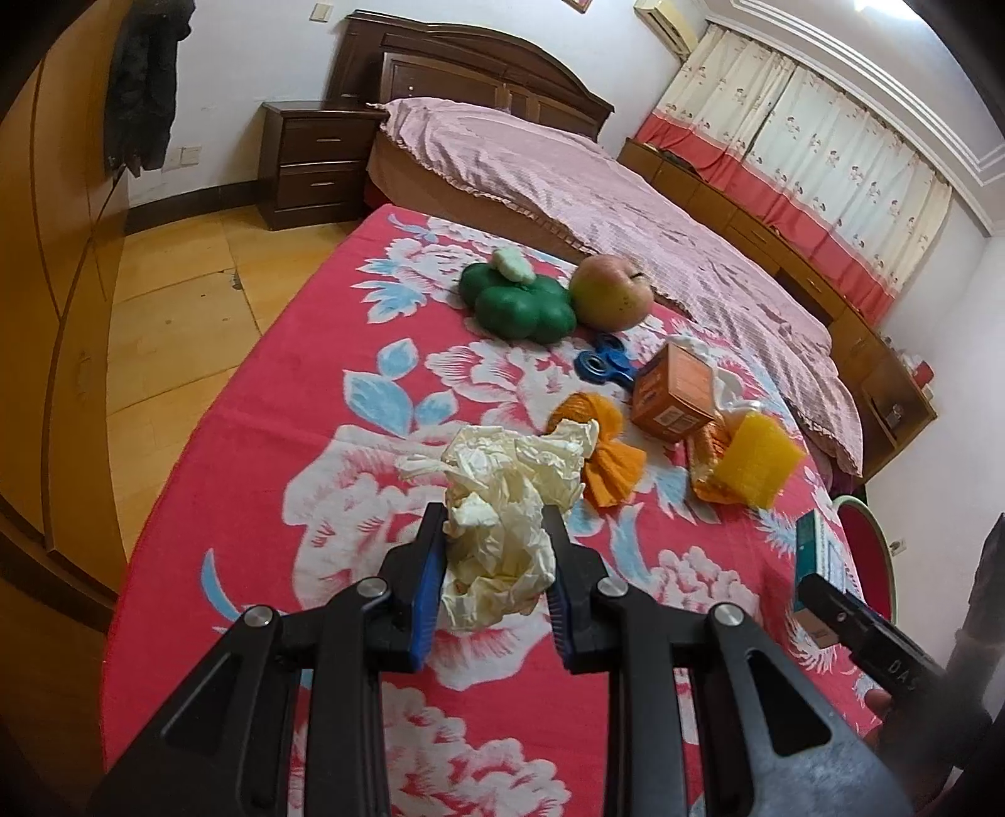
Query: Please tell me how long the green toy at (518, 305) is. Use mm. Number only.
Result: 89
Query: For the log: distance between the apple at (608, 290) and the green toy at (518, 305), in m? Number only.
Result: 0.081
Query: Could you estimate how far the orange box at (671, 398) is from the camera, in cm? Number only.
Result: 22.8
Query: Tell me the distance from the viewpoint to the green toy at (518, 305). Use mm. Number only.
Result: 263
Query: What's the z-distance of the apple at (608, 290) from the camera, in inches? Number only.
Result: 11.3
